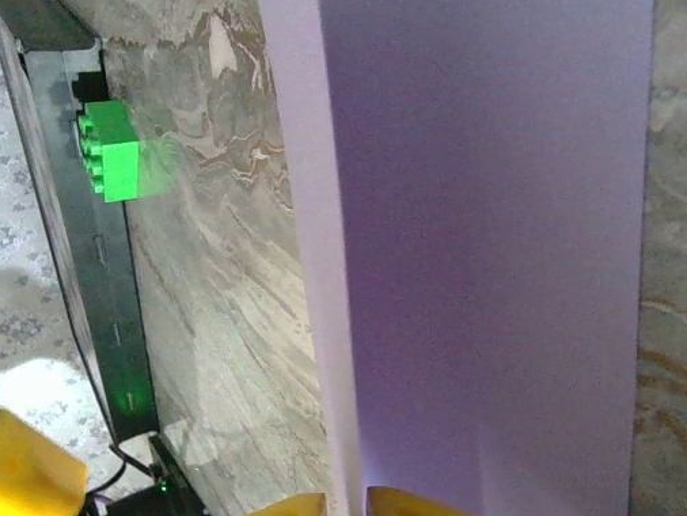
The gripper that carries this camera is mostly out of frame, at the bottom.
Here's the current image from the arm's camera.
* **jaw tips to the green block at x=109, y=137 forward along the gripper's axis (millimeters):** 228
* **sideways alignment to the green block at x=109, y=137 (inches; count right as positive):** -4.9
